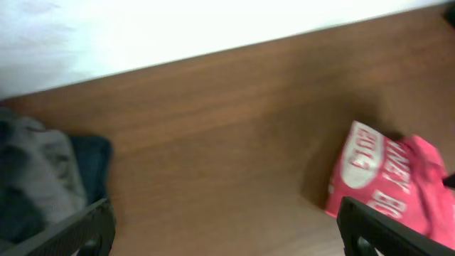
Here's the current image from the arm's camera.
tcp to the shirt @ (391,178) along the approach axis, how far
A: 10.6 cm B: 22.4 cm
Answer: B: 22.4 cm
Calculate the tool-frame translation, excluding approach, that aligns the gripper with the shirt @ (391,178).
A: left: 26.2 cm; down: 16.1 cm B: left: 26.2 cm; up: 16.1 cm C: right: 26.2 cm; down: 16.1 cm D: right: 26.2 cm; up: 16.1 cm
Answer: C: right: 26.2 cm; down: 16.1 cm
